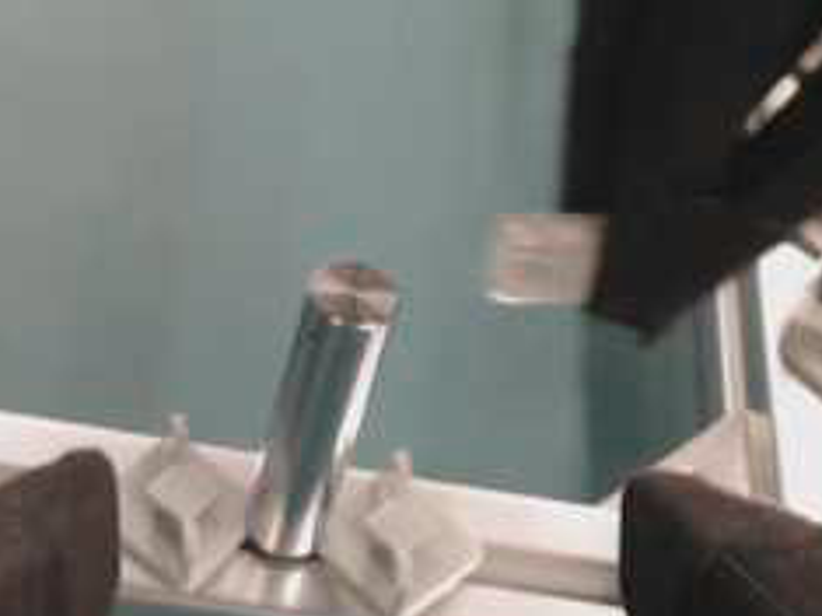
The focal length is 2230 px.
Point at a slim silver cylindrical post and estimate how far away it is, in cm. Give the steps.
Position in the image: (344, 323)
Edge pixels: (276, 398), (360, 423)
Span in the image = sqrt((360 - 276)**2 + (423 - 398)**2) = 88 px
Actual span ~ 1.2 cm
Distance = focal length * actual span / span in the image = 2230 * 1.2 / 88 = 30.4 cm
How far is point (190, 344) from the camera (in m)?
0.384
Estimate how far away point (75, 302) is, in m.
0.385
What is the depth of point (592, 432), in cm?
39.1
